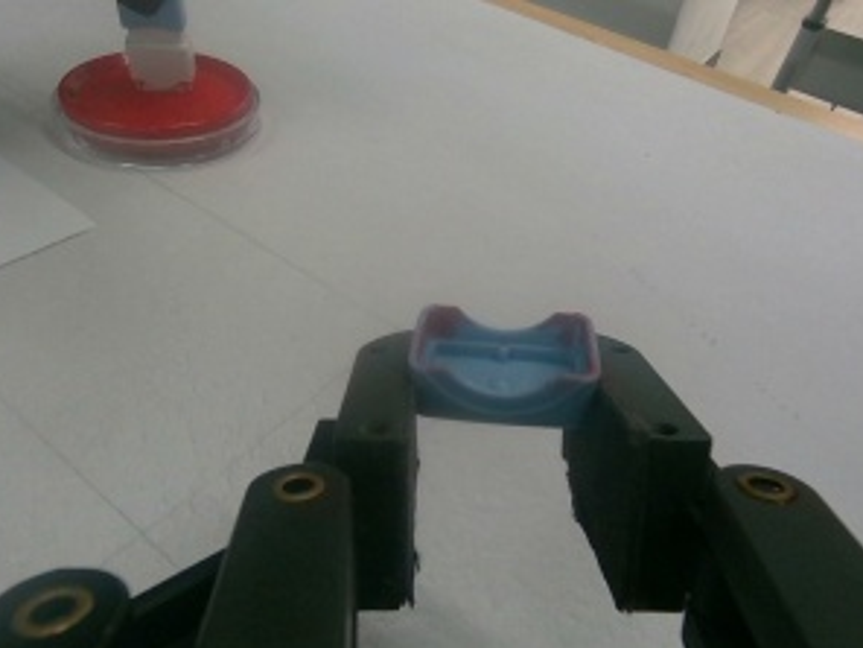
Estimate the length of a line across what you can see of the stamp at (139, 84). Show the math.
Physical size ≈ 7.4 cm
Edge pixels: (59, 84), (252, 84)
Size in the image = 252 − 59 = 193 px
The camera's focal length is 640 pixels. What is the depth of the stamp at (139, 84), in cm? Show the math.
Depth = focal length × physical size ÷ size in the image = 640 × 7.4 ÷ 193 = 24.5 cm
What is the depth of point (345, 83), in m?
0.319
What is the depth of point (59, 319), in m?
0.184
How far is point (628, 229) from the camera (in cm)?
25.8
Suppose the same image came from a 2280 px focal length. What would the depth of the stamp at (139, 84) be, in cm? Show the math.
Depth = focal length × physical size ÷ size in the image = 2280 × 7.4 ÷ 193 = 87.4 cm
